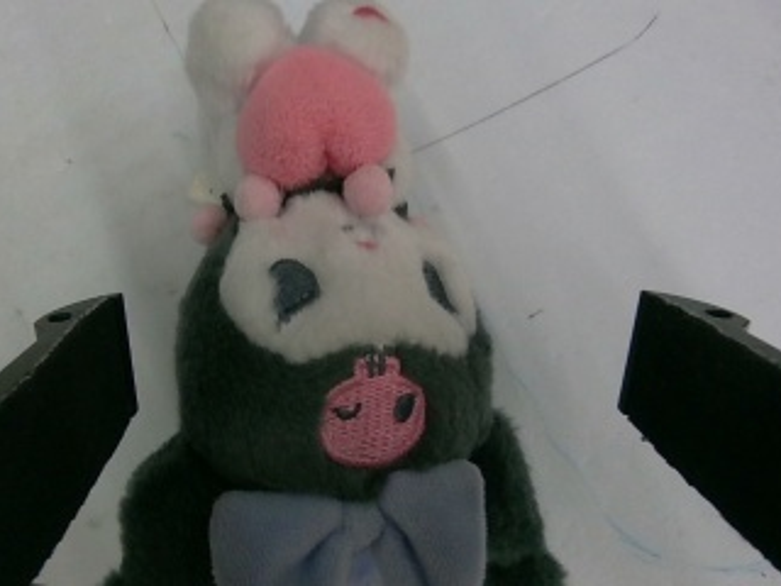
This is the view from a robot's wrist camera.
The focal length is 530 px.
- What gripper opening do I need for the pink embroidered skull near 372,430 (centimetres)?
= 1.6
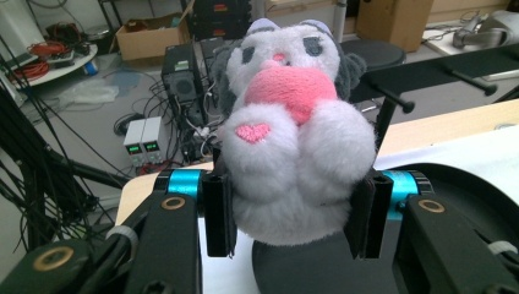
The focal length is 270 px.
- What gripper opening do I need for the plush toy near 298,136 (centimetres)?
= 4.4
